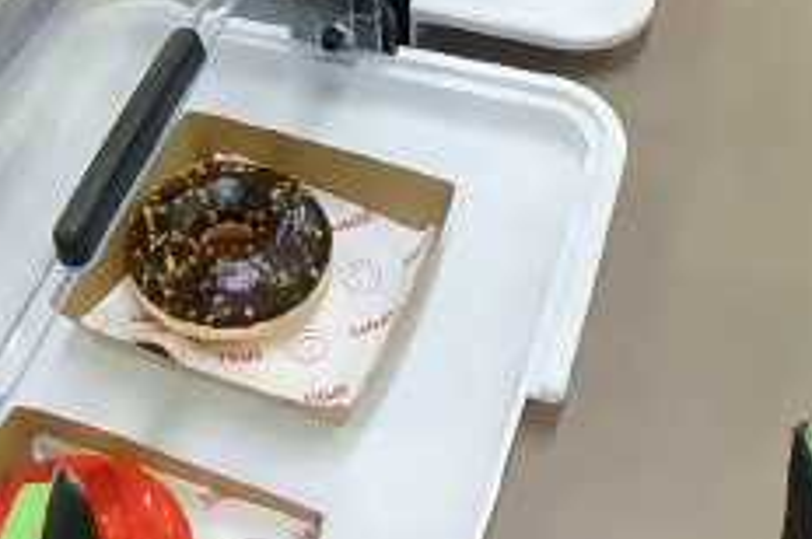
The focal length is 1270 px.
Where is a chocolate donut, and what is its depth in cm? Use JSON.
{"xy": [236, 239], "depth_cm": 56.5}
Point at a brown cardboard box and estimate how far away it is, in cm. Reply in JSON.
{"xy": [414, 197], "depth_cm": 59.0}
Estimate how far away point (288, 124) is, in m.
0.638
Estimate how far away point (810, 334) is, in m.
0.551
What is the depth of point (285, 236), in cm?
56.4
